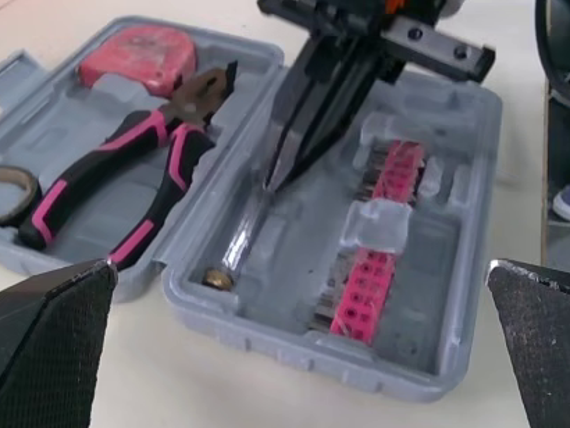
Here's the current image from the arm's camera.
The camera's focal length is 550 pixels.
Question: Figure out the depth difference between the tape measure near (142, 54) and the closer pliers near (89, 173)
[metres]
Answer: It's 0.071 m farther away.

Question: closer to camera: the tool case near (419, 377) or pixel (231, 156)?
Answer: The tool case near (419, 377), it seems.

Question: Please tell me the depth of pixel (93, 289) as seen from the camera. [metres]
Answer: Looks like 0.087 m.

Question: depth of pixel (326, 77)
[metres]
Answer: Maybe 0.233 m.

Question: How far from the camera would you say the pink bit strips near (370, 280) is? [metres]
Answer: Roughly 0.221 m.

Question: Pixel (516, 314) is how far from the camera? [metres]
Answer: Pixel (516, 314) sits about 0.096 m away.

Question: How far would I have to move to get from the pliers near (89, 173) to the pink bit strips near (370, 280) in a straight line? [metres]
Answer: They're about 0.137 m apart.

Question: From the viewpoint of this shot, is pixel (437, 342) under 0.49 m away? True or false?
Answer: True.

